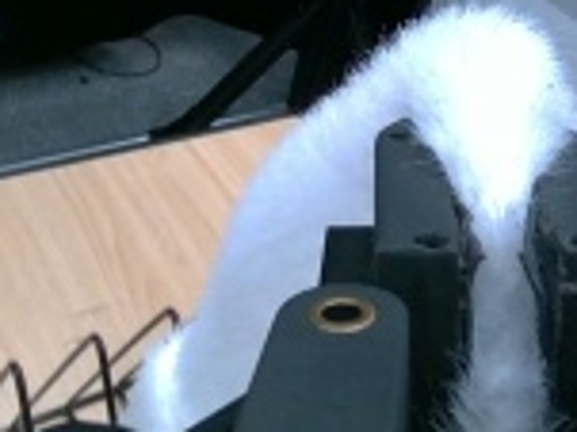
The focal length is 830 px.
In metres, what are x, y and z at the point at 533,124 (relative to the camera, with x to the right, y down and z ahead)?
(0.034, -0.013, 0.110)

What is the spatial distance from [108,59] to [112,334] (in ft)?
4.675

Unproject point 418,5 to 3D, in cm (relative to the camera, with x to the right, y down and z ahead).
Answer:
(25.7, -41.3, 158.7)

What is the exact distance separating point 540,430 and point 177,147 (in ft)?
2.158

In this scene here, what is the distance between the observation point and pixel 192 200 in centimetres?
67.9

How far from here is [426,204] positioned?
9.0cm

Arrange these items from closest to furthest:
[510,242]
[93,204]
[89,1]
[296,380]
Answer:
[296,380], [510,242], [93,204], [89,1]

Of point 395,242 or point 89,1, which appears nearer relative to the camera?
point 395,242

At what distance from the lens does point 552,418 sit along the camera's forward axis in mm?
84

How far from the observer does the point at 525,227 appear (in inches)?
3.65

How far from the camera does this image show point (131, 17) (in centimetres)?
177.4

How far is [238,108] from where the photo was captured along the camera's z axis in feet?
6.006

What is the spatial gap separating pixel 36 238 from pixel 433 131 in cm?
54.5

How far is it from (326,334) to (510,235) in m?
0.033

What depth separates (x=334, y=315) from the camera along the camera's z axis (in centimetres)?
7.3

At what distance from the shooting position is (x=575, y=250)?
0.077 m
